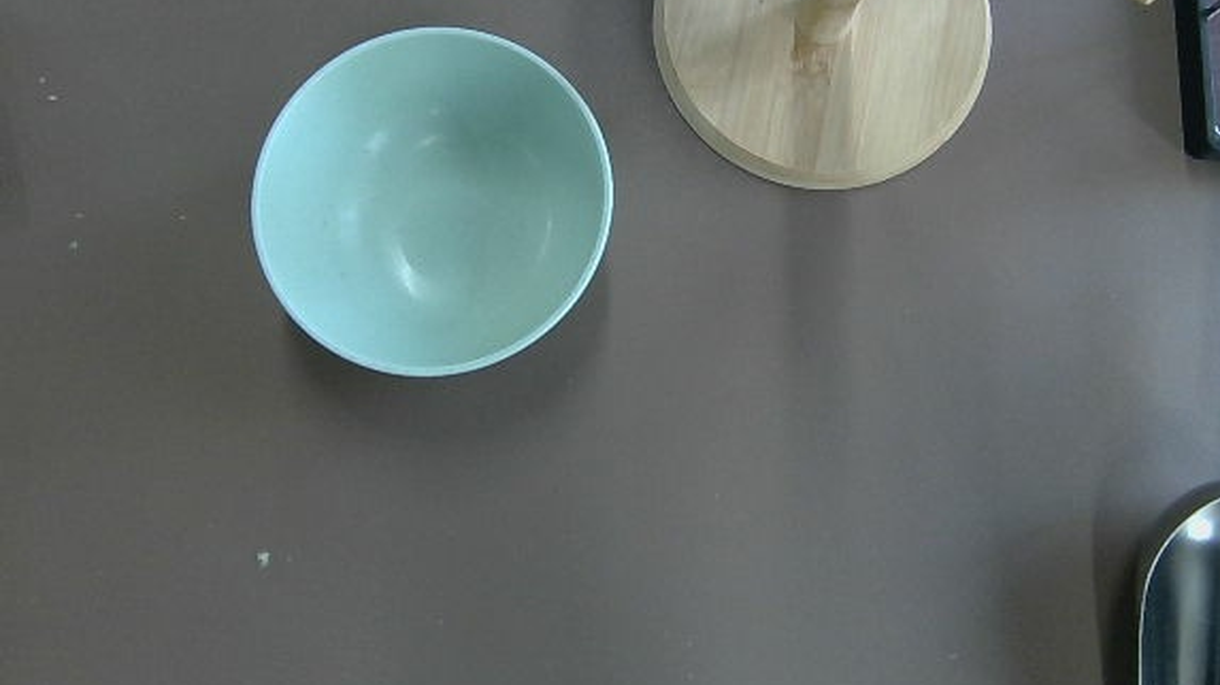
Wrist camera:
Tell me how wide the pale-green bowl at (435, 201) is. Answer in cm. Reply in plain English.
In reality, the pale-green bowl at (435, 201) is 13.4 centimetres wide.
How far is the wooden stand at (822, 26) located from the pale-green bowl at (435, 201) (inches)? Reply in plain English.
Straight-line distance, the wooden stand at (822, 26) to the pale-green bowl at (435, 201): 7.0 inches.
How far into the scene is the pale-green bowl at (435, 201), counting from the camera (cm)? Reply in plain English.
Relative to the camera, the pale-green bowl at (435, 201) sits at a depth of 41.6 centimetres.
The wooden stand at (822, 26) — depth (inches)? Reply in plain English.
From the viewpoint of this photo, the wooden stand at (822, 26) is 16.2 inches away.
